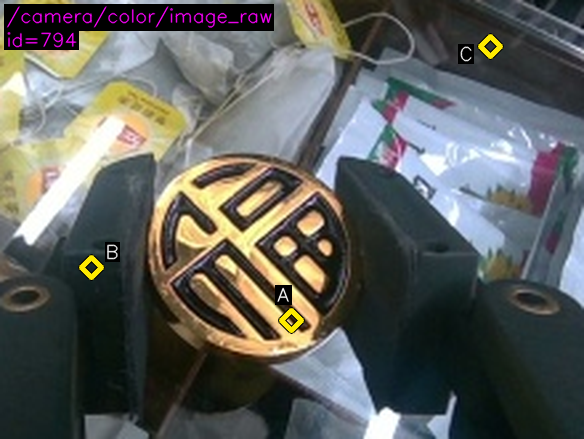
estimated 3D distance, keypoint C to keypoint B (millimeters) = 157
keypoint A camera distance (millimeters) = 89
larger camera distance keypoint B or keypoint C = keypoint C
